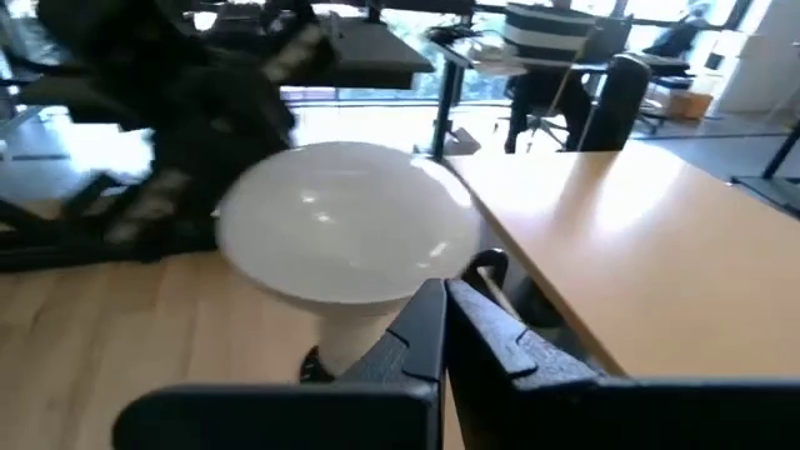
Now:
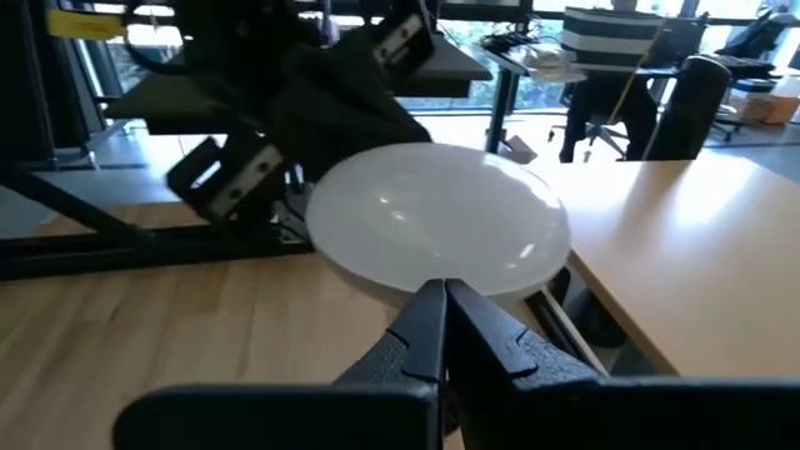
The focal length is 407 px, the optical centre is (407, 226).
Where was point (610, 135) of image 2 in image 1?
[549, 127]
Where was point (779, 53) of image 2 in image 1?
[694, 53]
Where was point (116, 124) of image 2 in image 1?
[29, 110]
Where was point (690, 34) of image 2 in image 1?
[619, 33]
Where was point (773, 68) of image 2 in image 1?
[688, 67]
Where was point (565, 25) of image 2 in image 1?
[507, 20]
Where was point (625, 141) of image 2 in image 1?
[564, 133]
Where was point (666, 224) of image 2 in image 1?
[597, 213]
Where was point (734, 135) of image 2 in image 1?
[659, 128]
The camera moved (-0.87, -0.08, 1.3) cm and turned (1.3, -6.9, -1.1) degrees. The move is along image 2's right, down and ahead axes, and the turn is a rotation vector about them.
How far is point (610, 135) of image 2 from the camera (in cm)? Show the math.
In image 1: (549, 127)
Lens distortion: small
Without the rotation = (549, 127) rotated by (-1.3, 6.9, 1.1) degrees = (608, 135)
Shift in x = 608 - 610 = -2 px, too small to triangulate
Depth ~ 267.1 cm
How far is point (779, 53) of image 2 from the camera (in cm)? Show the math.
In image 1: (694, 53)
Lens distortion: small
Without the rotation = (694, 53) rotated by (-1.3, 6.9, 1.1) degrees = (775, 54)
Shift in x = 775 - 779 = -4 px, too small to triangulate
Depth ~ 317.6 cm
